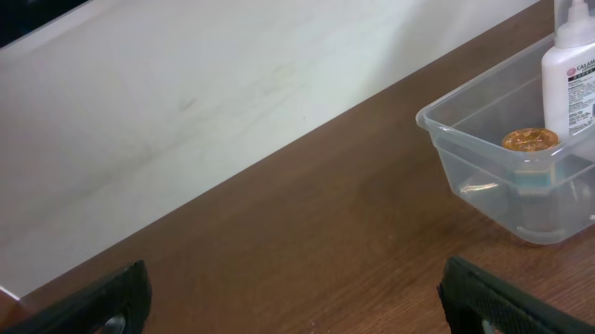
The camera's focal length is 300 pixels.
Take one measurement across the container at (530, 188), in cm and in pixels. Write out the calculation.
Real size ≈ 16.3 cm
Edge pixels: (482, 74), (566, 238)
Size in the image = √((566 - 482)² + (238 - 74)²) = 184 px
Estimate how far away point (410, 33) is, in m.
0.612
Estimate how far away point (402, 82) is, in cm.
63.6
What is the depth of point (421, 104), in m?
0.520
